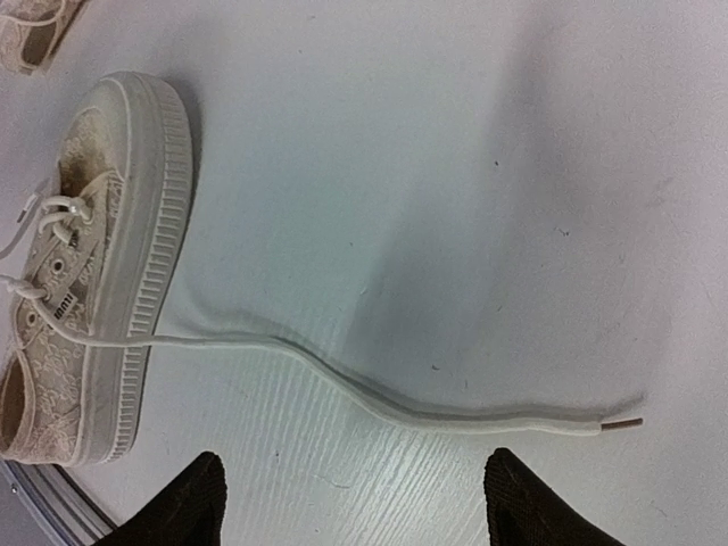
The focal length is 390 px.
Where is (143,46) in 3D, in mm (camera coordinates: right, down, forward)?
(-163, -175, 237)

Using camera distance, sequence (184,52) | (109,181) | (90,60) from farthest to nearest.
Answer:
(90,60) > (184,52) > (109,181)

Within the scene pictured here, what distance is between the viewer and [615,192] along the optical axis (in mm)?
138

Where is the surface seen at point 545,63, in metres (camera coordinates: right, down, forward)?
(0.088, -0.098, 0.150)

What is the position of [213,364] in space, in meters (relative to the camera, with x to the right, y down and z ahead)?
(-0.074, 0.048, 0.193)

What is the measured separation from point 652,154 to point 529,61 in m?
0.070

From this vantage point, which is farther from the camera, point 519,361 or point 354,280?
point 354,280

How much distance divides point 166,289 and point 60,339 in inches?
2.68

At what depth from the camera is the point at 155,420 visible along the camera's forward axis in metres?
0.205

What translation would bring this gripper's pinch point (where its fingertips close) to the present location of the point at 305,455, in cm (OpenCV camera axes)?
(-2.6, 3.6, 8.0)

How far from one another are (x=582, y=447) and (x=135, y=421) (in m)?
0.245

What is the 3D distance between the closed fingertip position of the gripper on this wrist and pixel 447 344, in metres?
0.076

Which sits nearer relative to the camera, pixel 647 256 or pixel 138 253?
pixel 647 256

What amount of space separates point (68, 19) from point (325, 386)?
45.8 cm

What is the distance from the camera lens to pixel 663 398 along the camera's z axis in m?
0.126

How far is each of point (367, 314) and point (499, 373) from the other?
0.202 ft

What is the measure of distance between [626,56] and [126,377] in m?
0.314

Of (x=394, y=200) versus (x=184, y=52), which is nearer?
(x=394, y=200)

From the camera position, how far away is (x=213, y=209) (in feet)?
0.652

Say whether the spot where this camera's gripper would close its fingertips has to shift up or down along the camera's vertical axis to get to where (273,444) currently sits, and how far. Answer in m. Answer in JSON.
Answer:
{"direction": "down", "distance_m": 0.033}

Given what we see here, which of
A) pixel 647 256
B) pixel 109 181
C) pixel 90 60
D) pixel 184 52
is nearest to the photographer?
pixel 647 256

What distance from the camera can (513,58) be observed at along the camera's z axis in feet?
0.507

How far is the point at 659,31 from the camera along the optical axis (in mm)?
130

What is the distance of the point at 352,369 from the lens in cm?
17.0

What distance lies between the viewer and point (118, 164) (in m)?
0.166

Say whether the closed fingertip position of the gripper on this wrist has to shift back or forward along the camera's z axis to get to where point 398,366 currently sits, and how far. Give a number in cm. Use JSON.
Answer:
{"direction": "forward", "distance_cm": 6.9}

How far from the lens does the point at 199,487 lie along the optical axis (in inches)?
3.05
